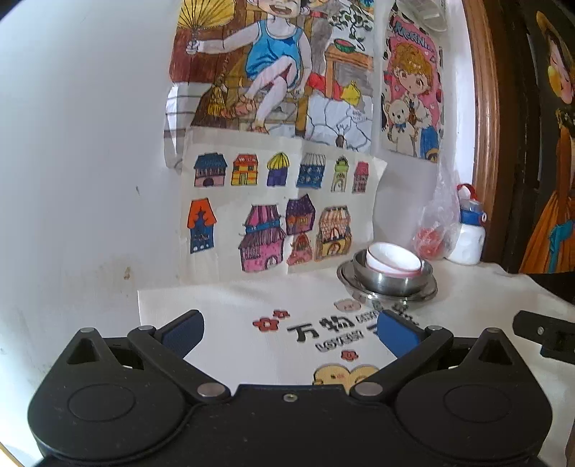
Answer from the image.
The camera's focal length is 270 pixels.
the house drawing at x=260, y=248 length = 109 millimeters
the house drawing at x=260, y=248 real width = 72 millimeters
the house drawing at x=260, y=248 to the steel bowl at x=378, y=282 straight line = 192 millimeters
farther one between the steel bowl at x=378, y=282 and the house drawing at x=260, y=248 = the house drawing
